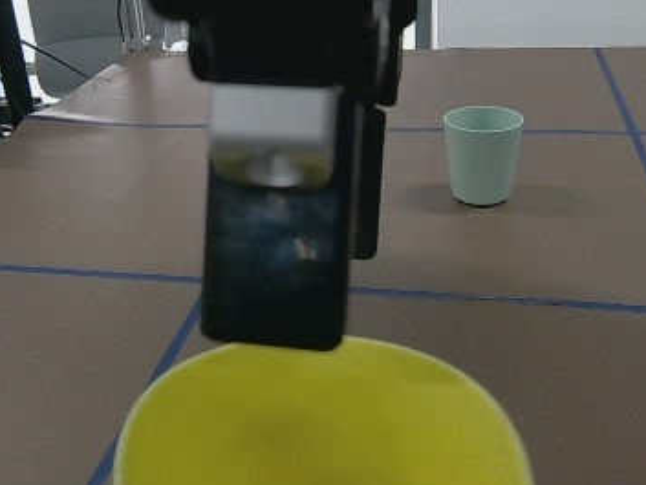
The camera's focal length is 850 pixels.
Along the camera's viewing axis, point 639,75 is 123 cm out.
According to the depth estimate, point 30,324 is 69 cm from the camera.
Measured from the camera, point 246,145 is 11 cm away.
